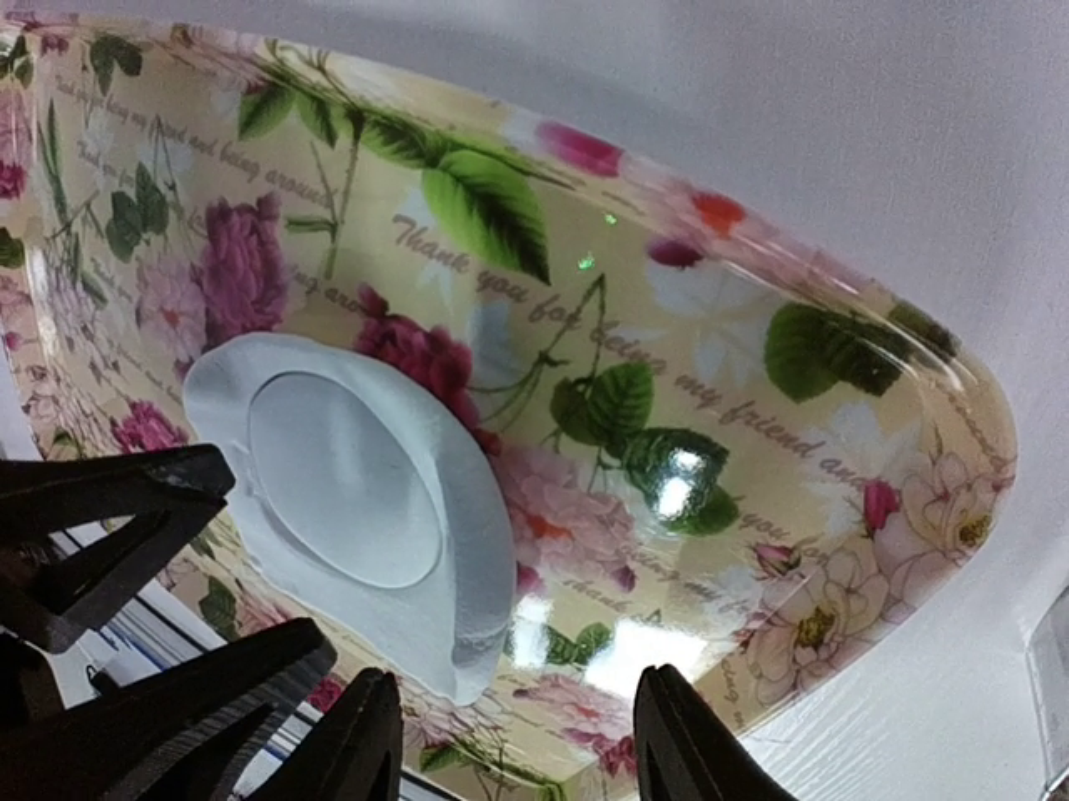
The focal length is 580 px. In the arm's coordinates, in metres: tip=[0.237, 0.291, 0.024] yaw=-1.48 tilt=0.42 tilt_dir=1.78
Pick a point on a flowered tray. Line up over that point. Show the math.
Flowered tray: at (747, 458)
Going straight down, the gripper lands at: (582, 596)
Error right in the picture: about 0.025 m
Error up in the picture: about 0.041 m
Picture right, in the arm's axes = (cos(yaw), sin(yaw)) = (cos(-1.48), sin(-1.48)) = (0.091, -0.996)
Picture up, in the arm's axes = (-sin(yaw), cos(yaw)) = (0.996, 0.091)
Move = error right * picture right + error up * picture up = 0.025 * (0.091, -0.996) + 0.041 * (0.996, 0.091) = (0.043, -0.021) m
Goal = tip + move = (0.237, 0.291) + (0.043, -0.021) = (0.280, 0.270) m
Length of the move = sqrt(0.043^2 + (-0.021)^2) = 0.048 m
Lined up already (within 0.02 m)? 0.048 >= 0.02, so no
